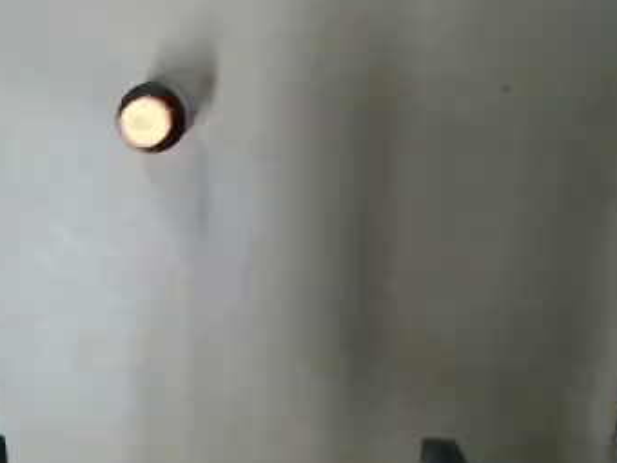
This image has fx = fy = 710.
i need the depth for the point at [574, 122]
A: 11.7cm
B: 25.2cm
C: 53.9cm
D: 115.4cm
C
How far does the camera sit from the point at [249, 138]?
A: 34.9cm
B: 51.8cm
B
Estimate depth: the point at [258, 224].
A: 25.8cm
B: 110.2cm
C: 53.3cm
D: 228.0cm
C
